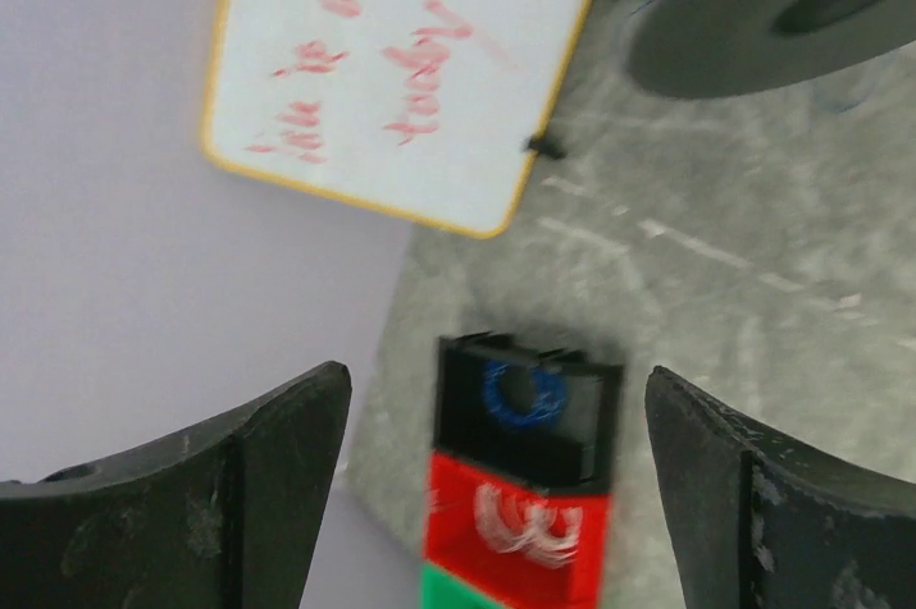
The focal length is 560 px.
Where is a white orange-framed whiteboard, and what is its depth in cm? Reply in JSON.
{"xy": [381, 99], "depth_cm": 47.7}
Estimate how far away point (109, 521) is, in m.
0.063
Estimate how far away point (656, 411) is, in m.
0.137
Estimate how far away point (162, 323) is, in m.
0.517
